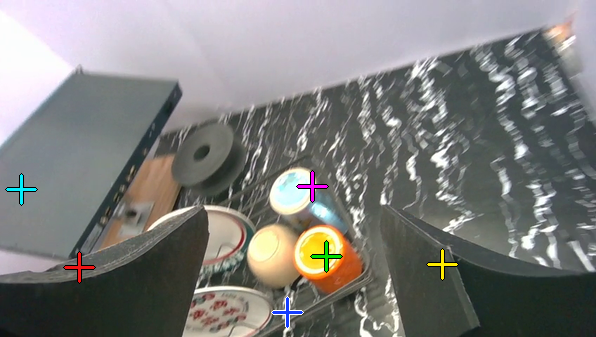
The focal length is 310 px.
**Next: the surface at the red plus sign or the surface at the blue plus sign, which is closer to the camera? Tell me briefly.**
Should be the surface at the red plus sign.

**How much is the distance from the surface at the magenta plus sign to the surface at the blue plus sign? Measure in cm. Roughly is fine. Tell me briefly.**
About 23 cm apart.

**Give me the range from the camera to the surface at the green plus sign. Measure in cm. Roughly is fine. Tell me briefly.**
It's 44 cm away.

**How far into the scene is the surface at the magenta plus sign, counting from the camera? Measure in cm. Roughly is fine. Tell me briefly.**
About 49 cm from the camera.

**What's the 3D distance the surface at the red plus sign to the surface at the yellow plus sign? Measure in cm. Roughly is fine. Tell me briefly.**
The distance is about 10 cm.

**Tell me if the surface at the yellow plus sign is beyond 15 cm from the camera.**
no

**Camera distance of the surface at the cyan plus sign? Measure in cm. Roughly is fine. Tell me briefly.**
Depth: 56 cm.

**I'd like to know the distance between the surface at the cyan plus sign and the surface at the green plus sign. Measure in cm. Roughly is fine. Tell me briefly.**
57 cm

